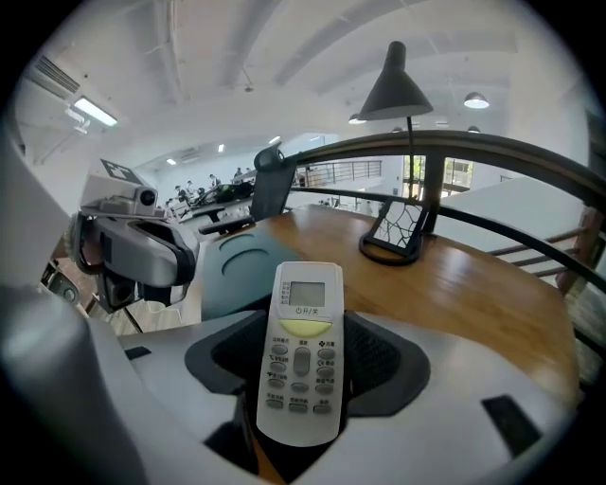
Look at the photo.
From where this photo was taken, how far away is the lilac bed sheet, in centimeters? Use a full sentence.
This image doesn't seem to have a lilac bed sheet in it.
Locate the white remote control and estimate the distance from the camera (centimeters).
301,352, 7.5cm
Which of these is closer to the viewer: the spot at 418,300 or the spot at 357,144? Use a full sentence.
The nearer to the camera, of the spot at 418,300 and the spot at 357,144, is the spot at 418,300.
